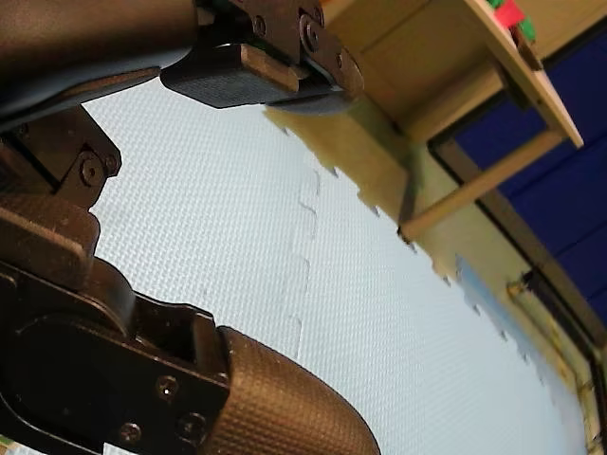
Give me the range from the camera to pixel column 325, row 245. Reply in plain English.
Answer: Somewhere near 0.50 m.
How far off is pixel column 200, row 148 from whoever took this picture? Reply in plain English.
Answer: Pixel column 200, row 148 sits about 0.44 m away.
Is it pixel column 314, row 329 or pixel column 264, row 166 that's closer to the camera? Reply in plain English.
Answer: Should be pixel column 314, row 329.
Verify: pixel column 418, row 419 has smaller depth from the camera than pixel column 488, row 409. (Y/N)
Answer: Y.
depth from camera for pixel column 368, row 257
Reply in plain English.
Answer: I'd say 0.54 m.
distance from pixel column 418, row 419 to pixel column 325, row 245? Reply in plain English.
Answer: roughly 0.15 m
